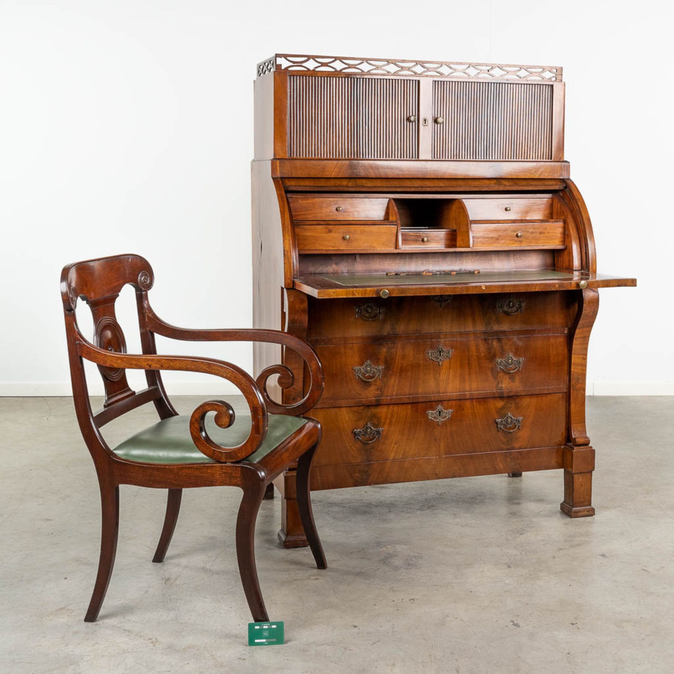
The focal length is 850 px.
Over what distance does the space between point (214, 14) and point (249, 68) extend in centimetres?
37

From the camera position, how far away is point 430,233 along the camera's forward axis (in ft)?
10.6

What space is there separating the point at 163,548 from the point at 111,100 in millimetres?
3179

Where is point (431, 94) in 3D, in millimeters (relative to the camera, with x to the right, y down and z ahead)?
(359, -921, 3238)

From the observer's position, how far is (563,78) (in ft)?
17.3

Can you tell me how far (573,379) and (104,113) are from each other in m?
3.32

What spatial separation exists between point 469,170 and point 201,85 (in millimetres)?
2489

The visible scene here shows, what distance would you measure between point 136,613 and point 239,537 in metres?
0.46

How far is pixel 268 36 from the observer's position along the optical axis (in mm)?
5172

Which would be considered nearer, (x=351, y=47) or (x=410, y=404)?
(x=410, y=404)

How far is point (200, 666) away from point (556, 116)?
2.40 metres

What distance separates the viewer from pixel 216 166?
207 inches

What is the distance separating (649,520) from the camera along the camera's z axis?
3320mm

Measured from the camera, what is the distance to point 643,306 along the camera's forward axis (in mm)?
5465

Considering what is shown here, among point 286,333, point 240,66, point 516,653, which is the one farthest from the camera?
point 240,66

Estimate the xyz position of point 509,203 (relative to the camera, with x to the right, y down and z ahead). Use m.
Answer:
(0.67, -0.52, 3.32)

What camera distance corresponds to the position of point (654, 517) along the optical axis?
11.0ft

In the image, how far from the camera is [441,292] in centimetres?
279

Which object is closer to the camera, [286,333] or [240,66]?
[286,333]

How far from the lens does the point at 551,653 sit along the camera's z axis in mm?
2336

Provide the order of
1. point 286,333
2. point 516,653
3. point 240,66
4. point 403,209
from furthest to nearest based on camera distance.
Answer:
point 240,66 → point 403,209 → point 286,333 → point 516,653

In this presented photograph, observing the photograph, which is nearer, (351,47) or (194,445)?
(194,445)

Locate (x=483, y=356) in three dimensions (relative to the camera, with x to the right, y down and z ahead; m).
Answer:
(0.56, 0.07, 3.24)
